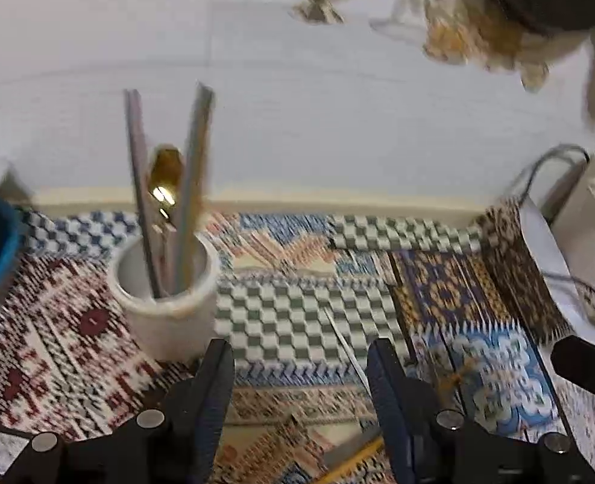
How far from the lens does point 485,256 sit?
19.02 inches

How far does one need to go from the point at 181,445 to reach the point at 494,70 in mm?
461

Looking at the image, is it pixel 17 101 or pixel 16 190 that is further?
pixel 16 190

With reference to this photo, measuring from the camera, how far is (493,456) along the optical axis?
63 millimetres

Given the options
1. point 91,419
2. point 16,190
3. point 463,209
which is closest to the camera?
point 91,419

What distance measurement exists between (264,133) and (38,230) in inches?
11.83

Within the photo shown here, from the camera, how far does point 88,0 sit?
0.831 feet

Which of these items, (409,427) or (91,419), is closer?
(409,427)

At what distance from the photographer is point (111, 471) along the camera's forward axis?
5.8 centimetres

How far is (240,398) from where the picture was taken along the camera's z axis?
30.3 centimetres

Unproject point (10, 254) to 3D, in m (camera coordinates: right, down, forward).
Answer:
(-0.301, 0.010, 0.303)

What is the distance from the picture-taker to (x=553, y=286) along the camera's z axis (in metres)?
0.422

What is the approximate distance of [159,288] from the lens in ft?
0.992

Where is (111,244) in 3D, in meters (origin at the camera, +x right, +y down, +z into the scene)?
(-0.222, 0.002, 0.403)

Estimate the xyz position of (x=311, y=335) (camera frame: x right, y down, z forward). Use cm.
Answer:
(1.4, 9.3, 36.0)

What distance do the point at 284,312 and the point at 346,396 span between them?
107 millimetres

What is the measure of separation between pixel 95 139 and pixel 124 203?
87 mm

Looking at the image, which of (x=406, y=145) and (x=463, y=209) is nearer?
(x=406, y=145)

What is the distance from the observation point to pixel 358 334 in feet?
1.206

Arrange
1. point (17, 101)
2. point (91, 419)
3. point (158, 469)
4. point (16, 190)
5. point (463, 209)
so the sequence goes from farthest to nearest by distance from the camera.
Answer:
point (463, 209), point (16, 190), point (17, 101), point (91, 419), point (158, 469)

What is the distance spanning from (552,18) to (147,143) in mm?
461

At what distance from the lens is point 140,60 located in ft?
1.017

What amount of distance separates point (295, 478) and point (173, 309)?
0.166 metres
